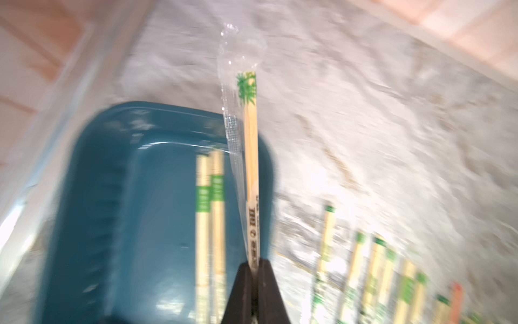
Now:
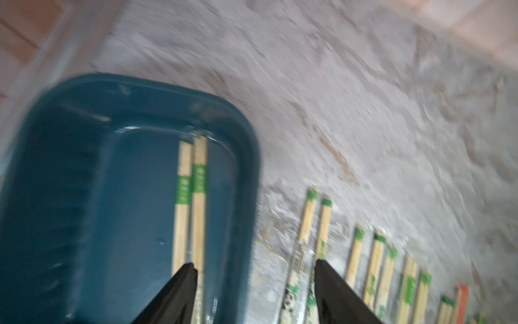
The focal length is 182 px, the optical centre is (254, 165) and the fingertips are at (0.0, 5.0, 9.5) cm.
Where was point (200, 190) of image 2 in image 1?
[218, 198]
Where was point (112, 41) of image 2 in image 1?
[131, 62]
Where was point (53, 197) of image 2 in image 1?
[94, 208]
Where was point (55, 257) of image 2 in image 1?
[94, 261]
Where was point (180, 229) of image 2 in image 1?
[202, 235]
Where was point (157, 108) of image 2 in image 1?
[178, 126]
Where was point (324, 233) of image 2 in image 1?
[328, 238]
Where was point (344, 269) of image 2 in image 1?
[347, 270]
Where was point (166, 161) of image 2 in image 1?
[186, 172]
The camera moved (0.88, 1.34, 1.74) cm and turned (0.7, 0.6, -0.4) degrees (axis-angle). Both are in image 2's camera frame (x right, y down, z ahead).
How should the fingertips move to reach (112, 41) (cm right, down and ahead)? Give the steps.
Match in image 1: (131, 62)
Lens distortion: small
Without the rotation = (131, 62) rotated by (-0.7, -0.6, 0.4) degrees = (130, 63)
Shift in y = 63 − 41 = 22 px
Pixels from centre = 63 − 165 = -102 px
Depth = (focal length × move down − pixels from centre × move ahead) ÷ shift = (182 × 1.34 − (-102) × 1.74) ÷ 22 = (243.88 − (-177.48)) ÷ 22 = 421.36 ÷ 22 = 19.2 cm
Right of the camera ≈ -15.1 cm
Down from the camera ≈ -12.4 cm
From the fingertips = (right, down, depth) − fingertips = (-15.1, -12.4, 19.2) − (0.0, 5.0, 9.5) = (-15.1, -17.4, 9.7) cm
Between the fingers? no
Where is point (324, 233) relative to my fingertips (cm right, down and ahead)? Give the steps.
Match in image 1: (328, 238)
Lens distortion: small
Without the rotation = (328, 238) rotated by (-0.7, -0.6, 0.4) degrees = (326, 241)
Shift in y = 241 − 233 = 8 px, too small to triangulate
Depth by eye ≈ 19.6 cm
Right of the camera ≈ 7.6 cm
Down from the camera ≈ 6.9 cm
From the fingertips = (right, down, depth) − fingertips = (7.6, 6.9, 19.6) − (0.0, 5.0, 9.5) = (7.6, 1.9, 10.1) cm
Between the fingers? no
